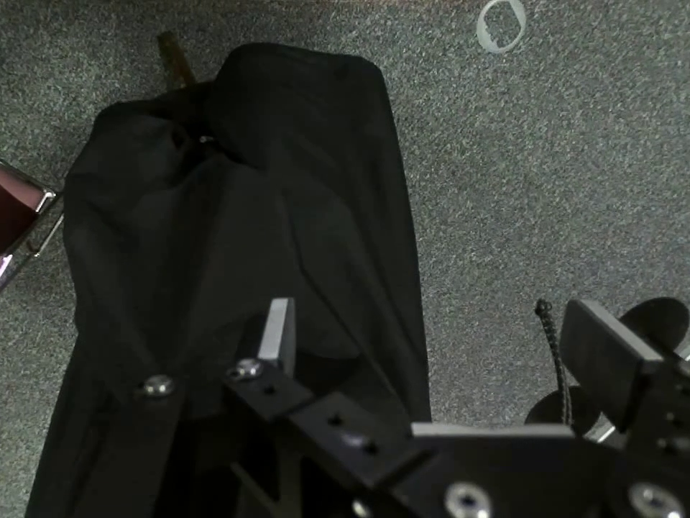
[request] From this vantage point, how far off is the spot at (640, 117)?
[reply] Approximately 1.52 m
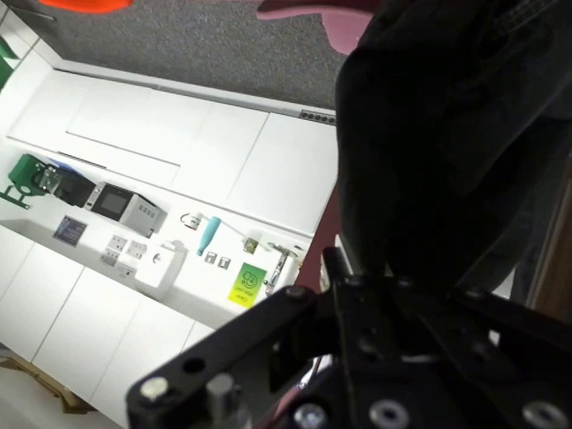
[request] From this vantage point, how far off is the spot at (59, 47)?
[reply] Approximately 3.44 m
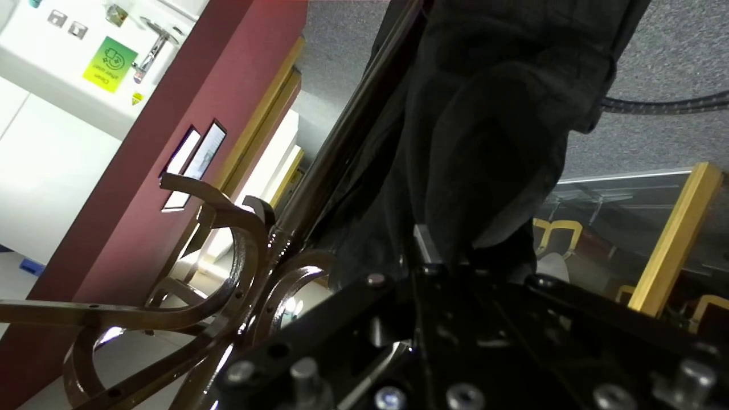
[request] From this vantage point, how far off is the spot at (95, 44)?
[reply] Approximately 2.32 m
